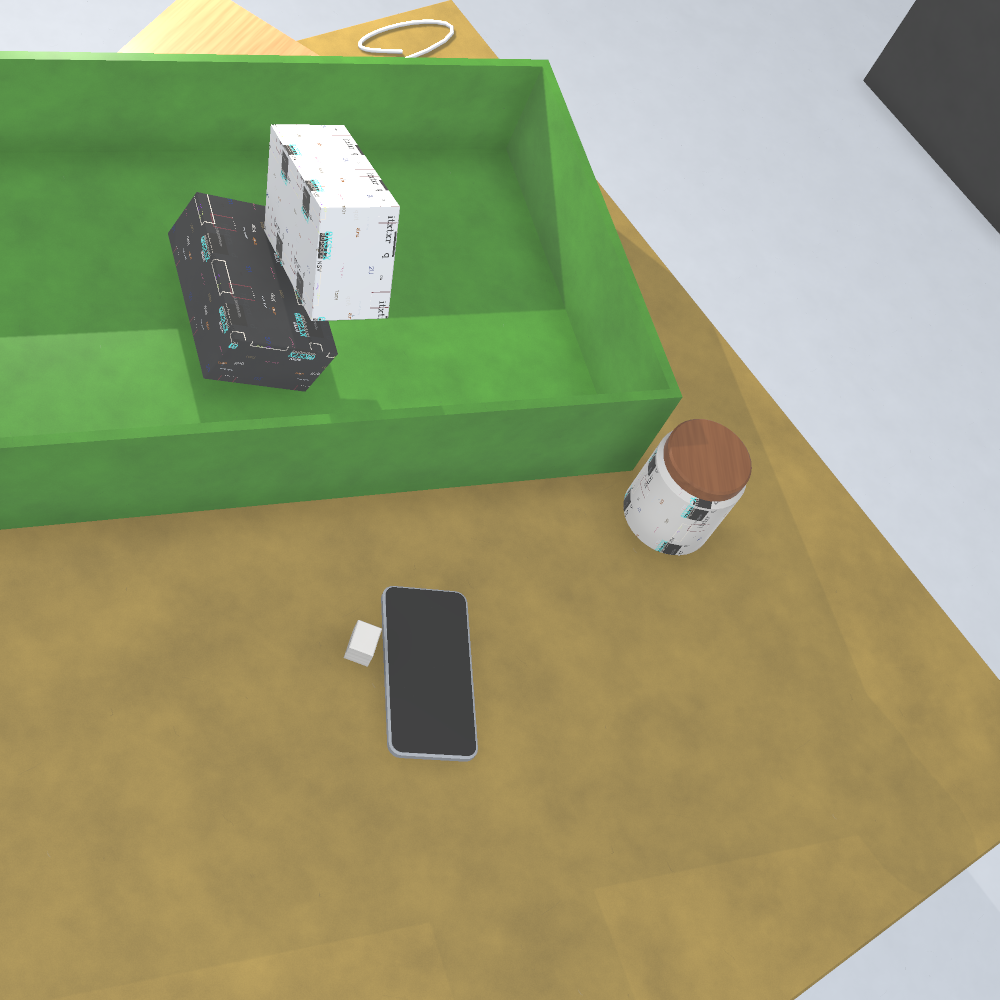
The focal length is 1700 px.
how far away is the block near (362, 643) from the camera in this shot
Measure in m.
1.37
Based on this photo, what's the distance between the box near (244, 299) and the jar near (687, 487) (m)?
0.41
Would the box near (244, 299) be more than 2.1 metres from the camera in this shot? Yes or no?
no
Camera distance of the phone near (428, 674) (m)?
1.39
